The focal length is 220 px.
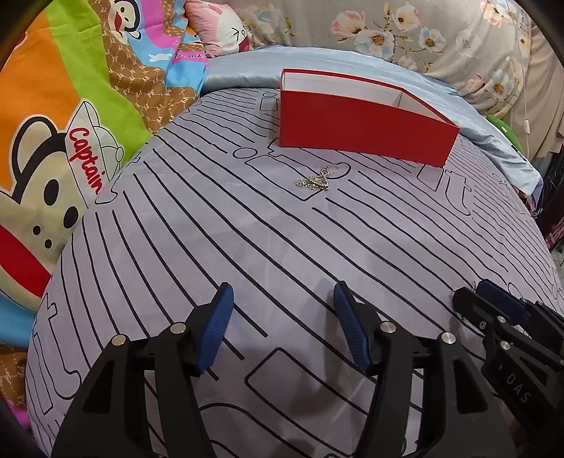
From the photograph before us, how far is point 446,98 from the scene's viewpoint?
0.608 meters

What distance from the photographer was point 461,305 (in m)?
0.107

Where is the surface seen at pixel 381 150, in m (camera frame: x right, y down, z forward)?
(0.116, -0.092, 0.223)

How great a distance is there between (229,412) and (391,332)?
0.287 ft

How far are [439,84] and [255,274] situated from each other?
54.85 inches

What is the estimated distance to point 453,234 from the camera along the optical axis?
158 millimetres

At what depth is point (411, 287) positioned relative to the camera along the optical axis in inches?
4.99

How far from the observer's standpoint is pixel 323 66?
510mm

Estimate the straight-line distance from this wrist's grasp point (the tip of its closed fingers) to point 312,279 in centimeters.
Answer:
2.0

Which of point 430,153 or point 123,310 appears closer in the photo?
point 123,310

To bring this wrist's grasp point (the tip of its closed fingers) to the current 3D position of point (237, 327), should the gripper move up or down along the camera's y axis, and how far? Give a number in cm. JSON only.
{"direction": "down", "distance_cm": 2.0}

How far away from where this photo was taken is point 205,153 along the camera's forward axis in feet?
0.709

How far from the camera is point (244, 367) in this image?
0.314 feet

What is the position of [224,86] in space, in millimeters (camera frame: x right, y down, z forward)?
(-128, -314, 390)

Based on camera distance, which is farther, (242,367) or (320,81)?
(320,81)

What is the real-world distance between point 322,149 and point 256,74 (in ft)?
0.978

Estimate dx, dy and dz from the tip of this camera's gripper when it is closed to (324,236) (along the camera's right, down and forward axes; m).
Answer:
(0.030, -0.029, 0.022)

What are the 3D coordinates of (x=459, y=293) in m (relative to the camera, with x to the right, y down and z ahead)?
(0.128, 0.047, 0.113)

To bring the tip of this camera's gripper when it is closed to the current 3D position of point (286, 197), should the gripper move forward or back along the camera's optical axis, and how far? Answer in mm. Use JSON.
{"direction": "forward", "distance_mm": 45}

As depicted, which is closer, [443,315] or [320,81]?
[443,315]

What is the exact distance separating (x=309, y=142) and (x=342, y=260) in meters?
0.142

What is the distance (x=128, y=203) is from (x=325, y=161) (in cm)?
19.8

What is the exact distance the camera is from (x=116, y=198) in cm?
16.8

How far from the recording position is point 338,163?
0.687 feet

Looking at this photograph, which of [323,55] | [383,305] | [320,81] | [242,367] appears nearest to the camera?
[242,367]

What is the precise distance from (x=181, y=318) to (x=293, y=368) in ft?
0.227

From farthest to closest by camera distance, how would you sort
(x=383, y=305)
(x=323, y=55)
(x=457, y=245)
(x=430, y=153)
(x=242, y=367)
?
(x=323, y=55), (x=430, y=153), (x=457, y=245), (x=383, y=305), (x=242, y=367)
